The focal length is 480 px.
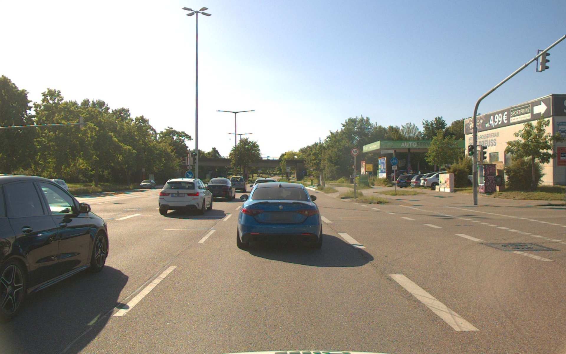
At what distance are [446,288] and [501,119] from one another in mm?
37409

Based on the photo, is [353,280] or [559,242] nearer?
[353,280]

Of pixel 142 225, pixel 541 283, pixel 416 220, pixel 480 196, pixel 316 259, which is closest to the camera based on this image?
pixel 541 283

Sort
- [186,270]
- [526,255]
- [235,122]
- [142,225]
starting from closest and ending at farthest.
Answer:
[186,270] → [526,255] → [142,225] → [235,122]

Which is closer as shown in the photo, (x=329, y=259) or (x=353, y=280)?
(x=353, y=280)

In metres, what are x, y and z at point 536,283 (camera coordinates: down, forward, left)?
(1.56, 7.13, -3.73)

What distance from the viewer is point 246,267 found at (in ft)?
27.2

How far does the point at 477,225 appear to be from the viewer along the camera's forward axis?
1554 centimetres

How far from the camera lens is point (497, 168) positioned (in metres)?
33.8

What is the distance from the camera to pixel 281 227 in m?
9.36

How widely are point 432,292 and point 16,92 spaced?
5137cm

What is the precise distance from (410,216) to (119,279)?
1422 cm

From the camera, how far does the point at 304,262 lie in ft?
28.7

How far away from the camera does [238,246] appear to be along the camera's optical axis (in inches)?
397

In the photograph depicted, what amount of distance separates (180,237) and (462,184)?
32.7 m

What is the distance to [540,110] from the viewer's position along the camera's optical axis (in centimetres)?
3454

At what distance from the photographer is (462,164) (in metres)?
40.2

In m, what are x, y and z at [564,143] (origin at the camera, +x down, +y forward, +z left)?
(-2.03, 32.96, -19.18)

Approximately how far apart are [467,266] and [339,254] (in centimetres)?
247

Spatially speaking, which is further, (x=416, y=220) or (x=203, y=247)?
(x=416, y=220)

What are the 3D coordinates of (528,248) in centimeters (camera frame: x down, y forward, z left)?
(162, 1090, -552)

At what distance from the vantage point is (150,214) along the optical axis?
19.3 m

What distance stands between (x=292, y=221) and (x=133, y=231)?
5.99 metres
